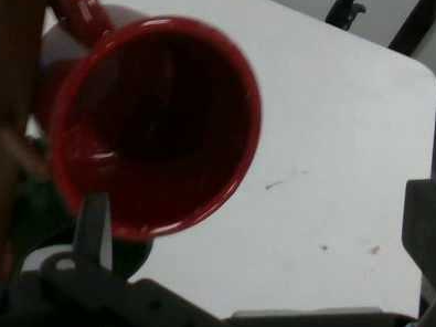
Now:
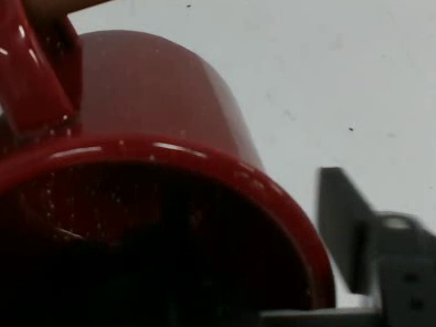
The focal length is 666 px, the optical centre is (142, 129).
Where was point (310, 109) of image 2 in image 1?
hidden
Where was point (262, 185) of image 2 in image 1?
[223, 36]
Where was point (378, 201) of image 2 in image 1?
hidden
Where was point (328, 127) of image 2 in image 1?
hidden
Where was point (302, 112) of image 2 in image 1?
hidden
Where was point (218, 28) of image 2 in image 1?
hidden
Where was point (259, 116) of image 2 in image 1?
hidden
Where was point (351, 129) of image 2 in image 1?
hidden
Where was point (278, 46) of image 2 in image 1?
hidden
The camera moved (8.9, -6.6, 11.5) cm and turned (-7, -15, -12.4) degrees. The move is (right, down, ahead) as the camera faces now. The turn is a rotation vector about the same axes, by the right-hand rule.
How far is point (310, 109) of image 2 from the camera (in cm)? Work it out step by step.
Same point in image 1: hidden, so can't triangulate
Depth by eye ≈ 48.3 cm
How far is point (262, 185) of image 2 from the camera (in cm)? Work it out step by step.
Same point in image 1: (223, 36)
Lens distortion: small
Corrected for the turn = (223, 36) rotated by (7, 15, 12.4) degrees = (443, -17)
Disparity in y = -17 - 185 = -202 px
Pixels from centre = -17 - 129 = -146 px
Depth = (focal length × move down - pixels from centre × move ahead) / disparity = (666 × (-6.6) - (-146) × 11.5) / (-202) = (-4395.6 - (-1679)) / (-202) = -2716.6 / (-202) = 13.4 cm
